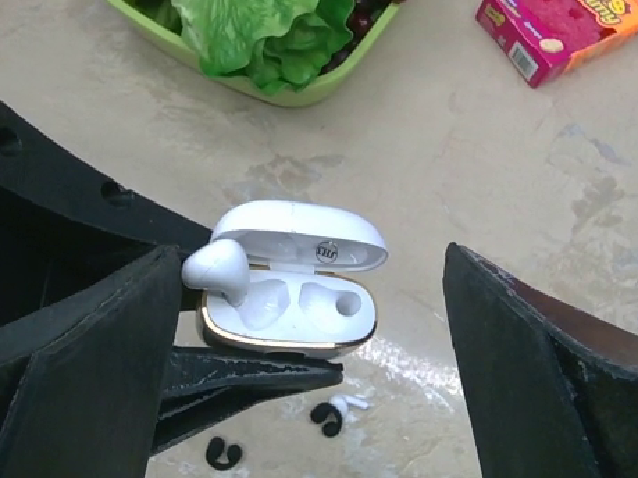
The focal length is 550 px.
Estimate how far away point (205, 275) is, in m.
0.146
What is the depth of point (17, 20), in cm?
56.1
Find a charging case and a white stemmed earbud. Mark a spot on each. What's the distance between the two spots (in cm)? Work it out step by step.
Charging case: at (303, 309), depth ≈ 16.0 cm
White stemmed earbud: at (217, 267), depth ≈ 14.6 cm
Offset in the image plane ≈ 2.7 cm
Depth offset = 16.0 − 14.6 = 1.4 cm
Distance = √(offset in the image plane² + depth offset²) = √(2.7² + 1.4²) = 3.0 cm
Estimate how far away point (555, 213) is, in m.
0.509
